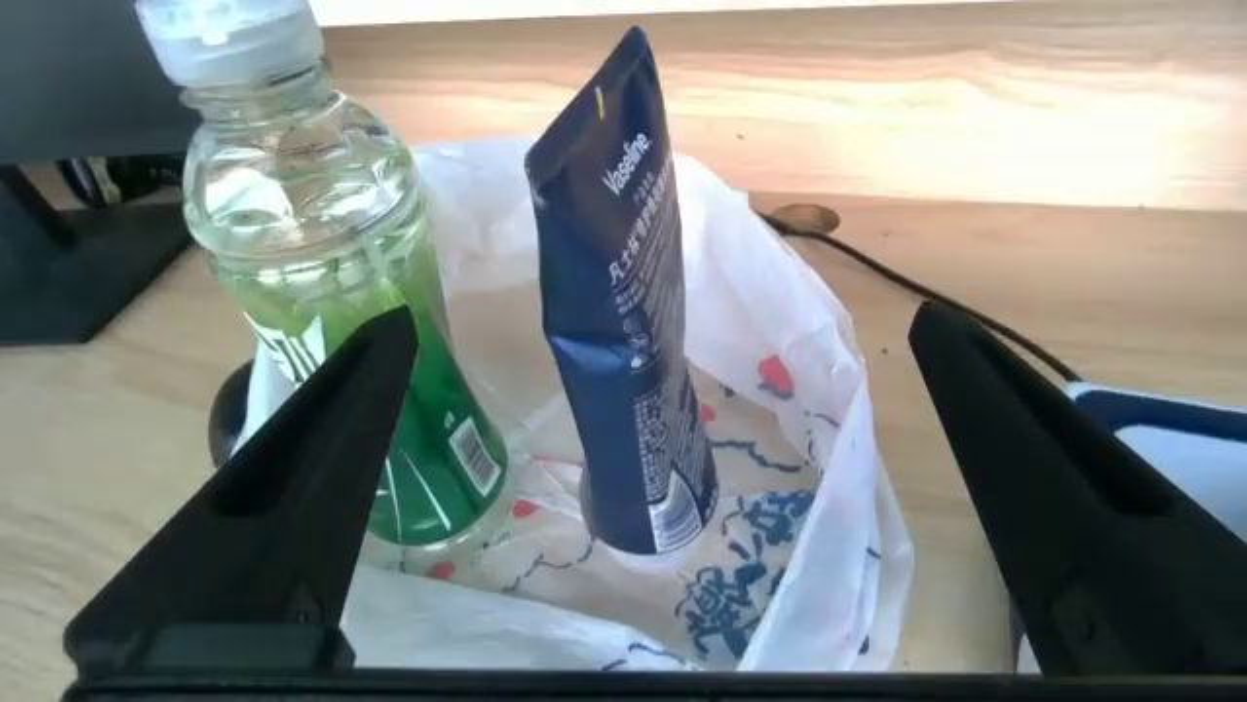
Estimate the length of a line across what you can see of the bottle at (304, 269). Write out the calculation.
Real size ≈ 6.1 cm
Edge pixels: (230, 294), (425, 231)
Size in pixels = √((425 - 230)² + (294 - 231)²) = 205 px
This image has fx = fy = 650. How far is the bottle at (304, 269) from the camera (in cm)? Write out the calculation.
Depth = focal length × real size / size in pixels = 650 × 6.1 / 205 = 19.3 cm
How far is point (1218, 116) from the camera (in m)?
0.411
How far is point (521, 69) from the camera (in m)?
0.506
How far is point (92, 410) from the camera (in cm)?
40.8
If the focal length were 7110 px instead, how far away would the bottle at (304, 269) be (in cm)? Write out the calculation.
Depth = focal length × real size / size in pixels = 7110 × 6.1 / 205 = 211.6 cm
